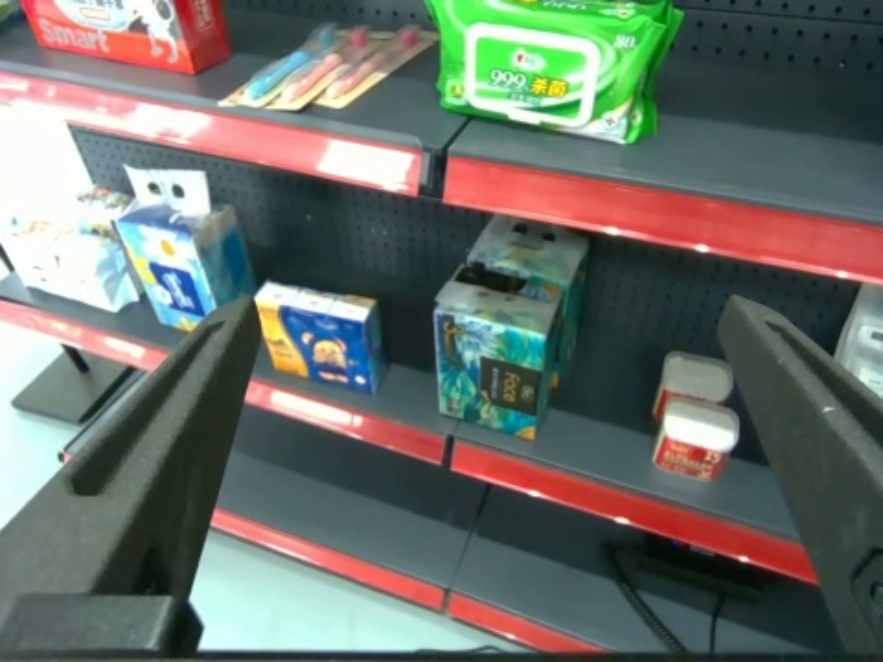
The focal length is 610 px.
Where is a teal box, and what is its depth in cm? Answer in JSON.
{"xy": [188, 258], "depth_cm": 79.2}
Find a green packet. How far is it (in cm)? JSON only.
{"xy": [549, 61], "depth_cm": 48.8}
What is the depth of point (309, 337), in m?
0.778
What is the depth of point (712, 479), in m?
0.735
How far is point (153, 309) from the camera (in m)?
0.940
